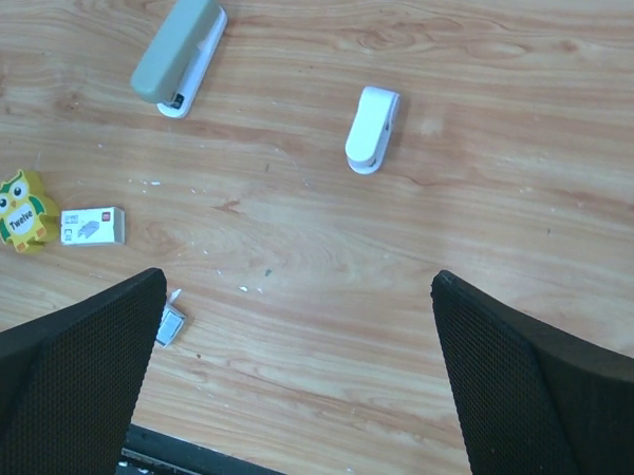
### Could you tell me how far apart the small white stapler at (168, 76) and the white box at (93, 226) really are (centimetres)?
roughly 14.9 cm

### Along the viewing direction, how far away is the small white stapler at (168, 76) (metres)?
roughly 0.361 m

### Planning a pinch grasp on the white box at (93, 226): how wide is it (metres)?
roughly 0.033 m

